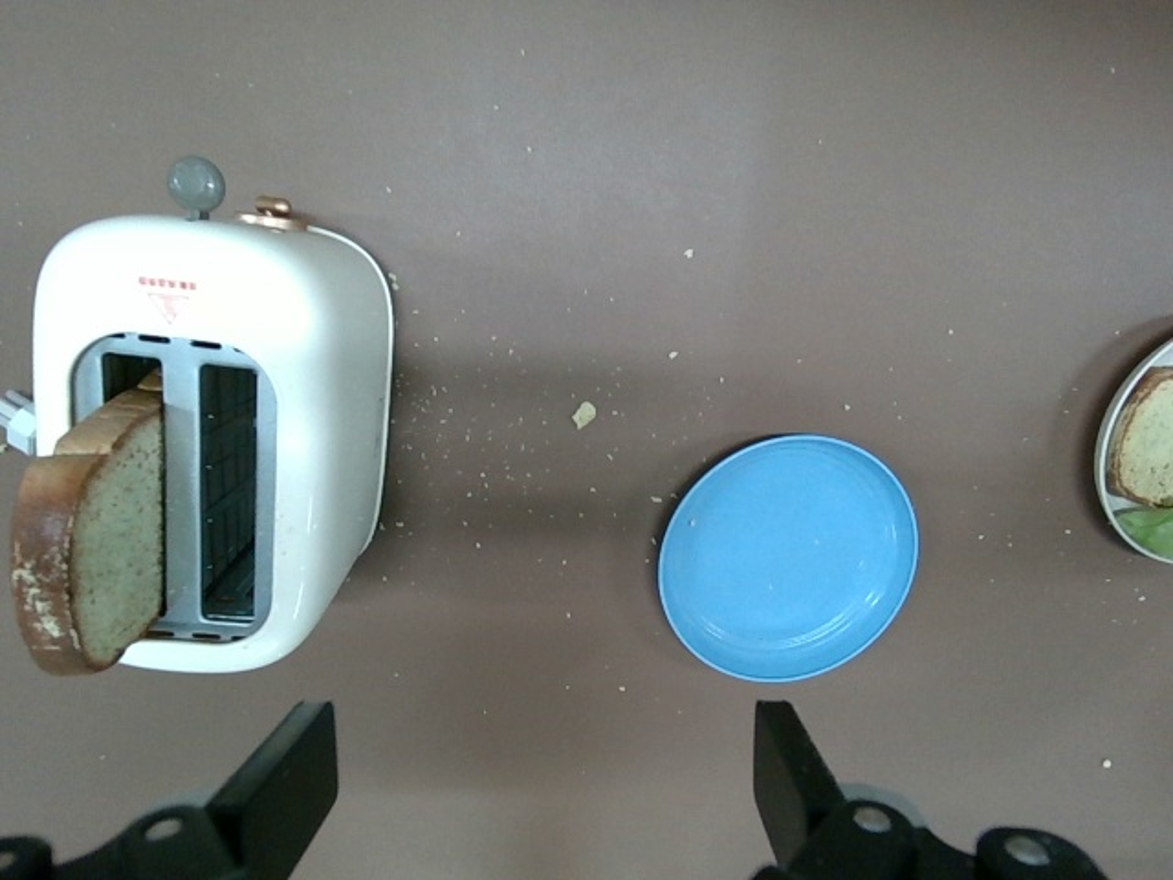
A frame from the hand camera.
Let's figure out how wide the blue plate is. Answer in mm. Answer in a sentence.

Side to side, the width of the blue plate is about 198 mm.

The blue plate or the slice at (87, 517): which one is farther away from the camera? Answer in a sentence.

Between the blue plate and the slice at (87, 517), the object deeper in the scene is the blue plate.

